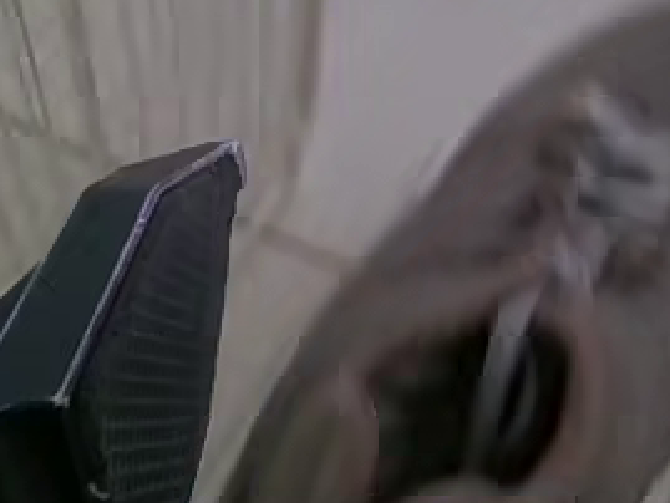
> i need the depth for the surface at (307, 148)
33.3 cm, roughly.
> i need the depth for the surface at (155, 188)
8.2 cm, roughly.
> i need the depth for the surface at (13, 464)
6.5 cm, roughly.
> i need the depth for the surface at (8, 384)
6.5 cm, roughly.
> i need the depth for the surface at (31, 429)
6.4 cm, roughly.
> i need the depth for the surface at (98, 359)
6.8 cm, roughly.
